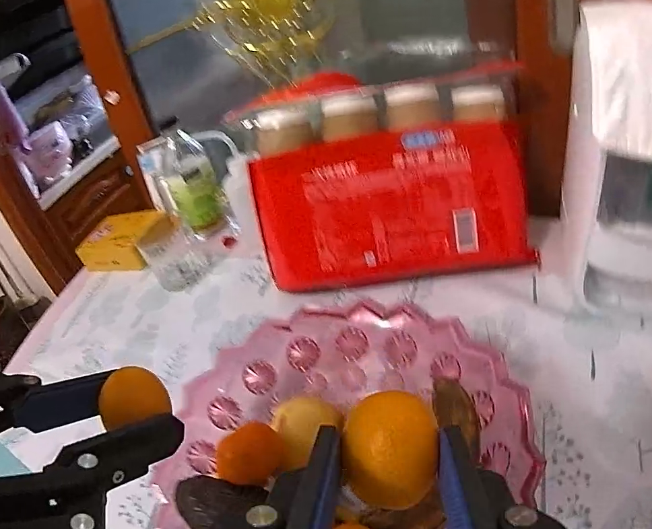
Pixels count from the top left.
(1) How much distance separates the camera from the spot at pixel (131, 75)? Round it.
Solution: Looks like 24 inches.
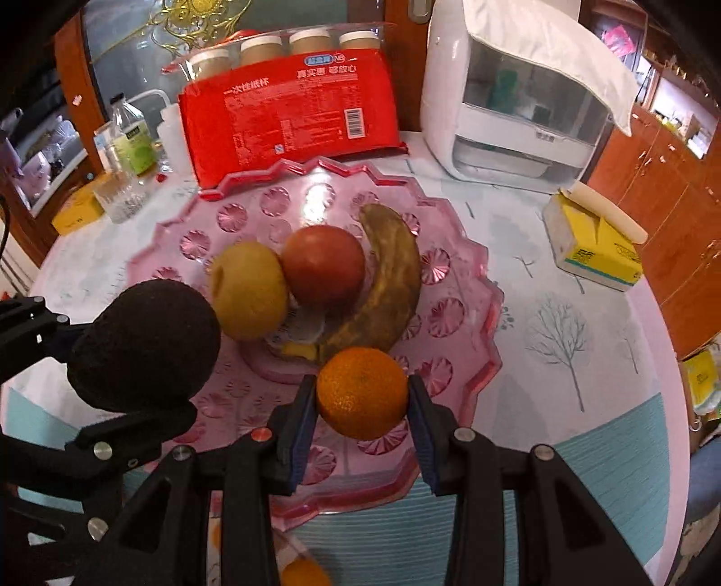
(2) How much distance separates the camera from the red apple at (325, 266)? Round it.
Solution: Looks like 7 inches.
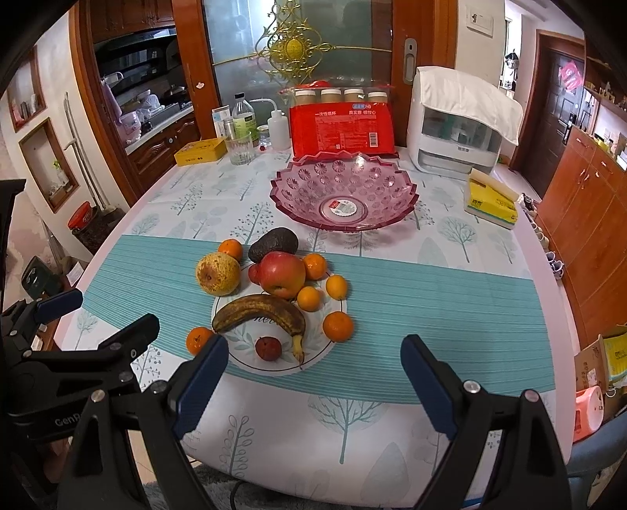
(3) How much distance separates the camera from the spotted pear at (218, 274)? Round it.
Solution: Looks like 13 inches.
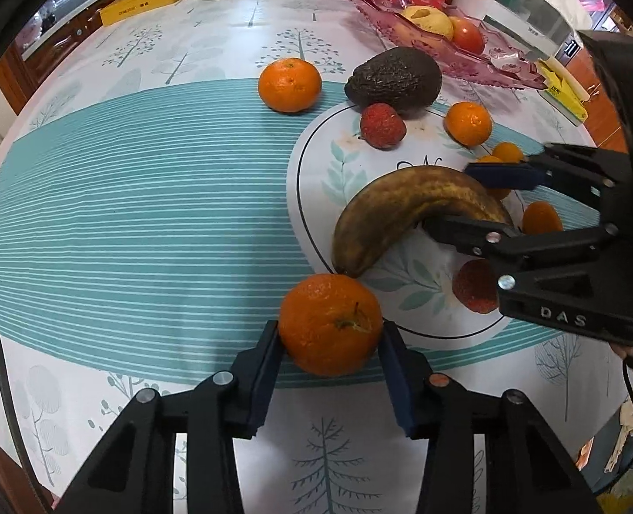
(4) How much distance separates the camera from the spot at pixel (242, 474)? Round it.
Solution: Looks like 4 inches.
